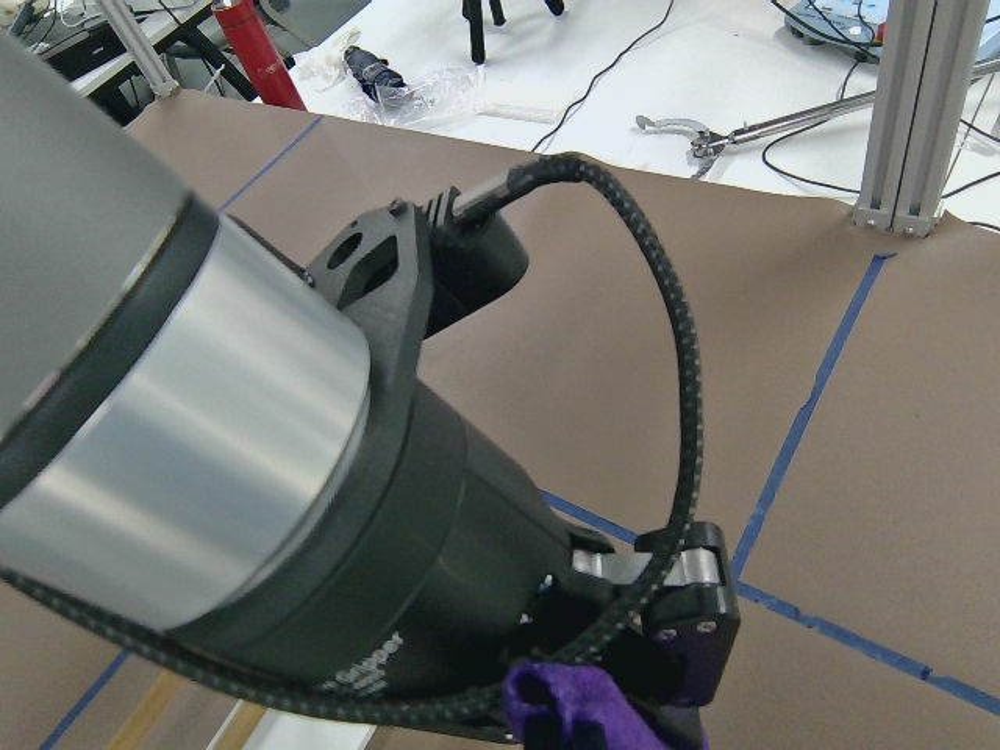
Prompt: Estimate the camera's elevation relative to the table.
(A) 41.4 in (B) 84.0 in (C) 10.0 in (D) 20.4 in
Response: D

